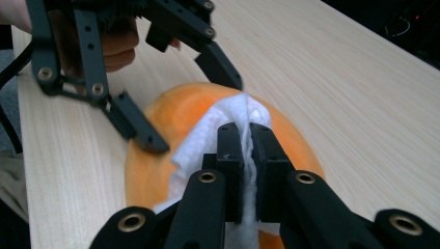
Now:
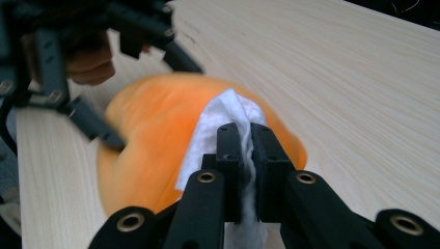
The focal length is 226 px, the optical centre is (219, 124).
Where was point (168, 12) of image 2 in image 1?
[209, 9]
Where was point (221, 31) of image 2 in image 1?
[235, 28]
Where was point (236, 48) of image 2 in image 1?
[249, 48]
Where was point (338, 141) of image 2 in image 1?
[338, 156]
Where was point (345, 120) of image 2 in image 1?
[345, 137]
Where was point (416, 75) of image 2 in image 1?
[409, 104]
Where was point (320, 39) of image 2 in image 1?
[328, 54]
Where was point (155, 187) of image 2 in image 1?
hidden
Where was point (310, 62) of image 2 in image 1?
[318, 75]
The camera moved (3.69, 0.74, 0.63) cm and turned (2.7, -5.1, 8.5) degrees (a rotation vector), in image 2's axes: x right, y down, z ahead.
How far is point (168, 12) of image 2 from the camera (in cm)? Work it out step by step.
Same point in image 1: (209, 9)
Lens distortion: small
Without the rotation = (209, 9) rotated by (-2.7, 5.1, -8.5) degrees = (213, 24)
Parallax in x = 213 − 168 = 45 px
Pixels from centre = 213 − 219 = -6 px
Depth = (focal length × move right − pixels from centre × move ahead) ÷ parallax = (226 × 3.69 − (-6) × 0.63) ÷ 45 = (833.94 − (-3.78)) ÷ 45 = 837.72 ÷ 45 = 18.6 cm
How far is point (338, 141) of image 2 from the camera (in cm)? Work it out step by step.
Same point in image 1: (338, 156)
Lens distortion: small
Without the rotation = (338, 156) rotated by (-2.7, 5.1, -8.5) degrees = (370, 148)
Parallax in x = 370 − 338 = 32 px
Pixels from centre = 370 − 219 = 151 px
Depth = (focal length × move right − pixels from centre × move ahead) ÷ parallax = (226 × 3.69 − 151 × 0.63) ÷ 32 = (833.94 − 95.13) ÷ 32 = 738.81 ÷ 32 = 23.1 cm
